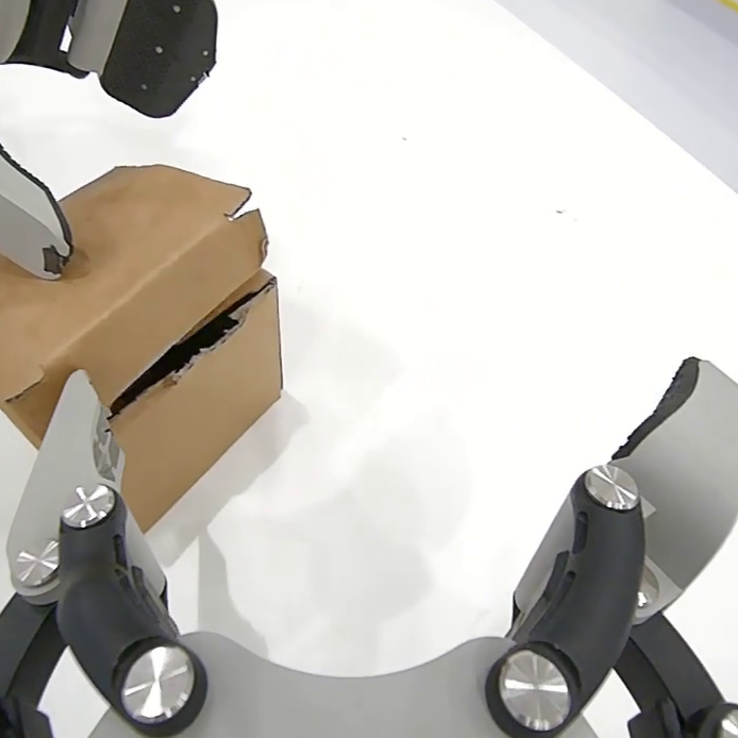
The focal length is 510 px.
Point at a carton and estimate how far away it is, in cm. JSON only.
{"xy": [164, 303], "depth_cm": 13.9}
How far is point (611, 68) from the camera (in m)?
1.723
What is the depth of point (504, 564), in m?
0.206
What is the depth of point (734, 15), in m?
2.058
